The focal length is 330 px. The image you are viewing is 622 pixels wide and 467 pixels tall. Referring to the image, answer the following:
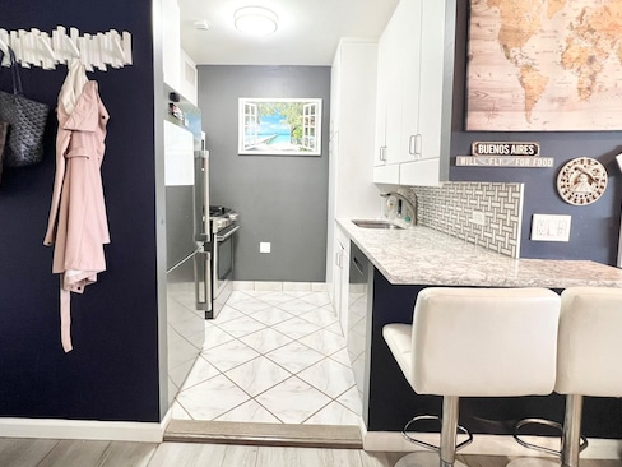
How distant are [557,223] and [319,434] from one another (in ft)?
5.06

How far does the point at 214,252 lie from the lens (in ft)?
9.70

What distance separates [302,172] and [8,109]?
278 centimetres

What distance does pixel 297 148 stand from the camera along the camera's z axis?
3.72 meters

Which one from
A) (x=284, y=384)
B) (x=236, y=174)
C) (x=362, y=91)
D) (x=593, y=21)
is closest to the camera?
(x=593, y=21)

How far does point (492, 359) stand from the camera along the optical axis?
1164 millimetres

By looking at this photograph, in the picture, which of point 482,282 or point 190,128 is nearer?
point 482,282

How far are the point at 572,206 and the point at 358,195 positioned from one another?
180cm

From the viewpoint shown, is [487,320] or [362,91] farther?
[362,91]

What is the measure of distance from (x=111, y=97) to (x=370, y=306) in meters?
1.58

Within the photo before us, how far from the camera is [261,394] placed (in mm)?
2052

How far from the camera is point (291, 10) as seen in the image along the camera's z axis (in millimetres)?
2377

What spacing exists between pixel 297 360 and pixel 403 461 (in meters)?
0.98

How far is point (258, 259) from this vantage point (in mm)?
3888

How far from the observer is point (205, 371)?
225cm

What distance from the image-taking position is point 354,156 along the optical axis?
3.12 metres

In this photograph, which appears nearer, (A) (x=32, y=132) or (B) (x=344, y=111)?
(A) (x=32, y=132)

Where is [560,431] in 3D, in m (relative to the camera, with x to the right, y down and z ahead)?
(1.20, 0.95, 1.75)

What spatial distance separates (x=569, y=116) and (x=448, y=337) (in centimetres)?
115

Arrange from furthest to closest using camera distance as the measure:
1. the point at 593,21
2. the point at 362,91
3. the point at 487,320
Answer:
the point at 362,91, the point at 593,21, the point at 487,320

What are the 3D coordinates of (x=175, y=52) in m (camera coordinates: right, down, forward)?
(-0.84, -1.11, 1.87)

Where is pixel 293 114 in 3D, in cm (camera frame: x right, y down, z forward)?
(-21, -139, 364)

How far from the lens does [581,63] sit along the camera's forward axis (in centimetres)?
142
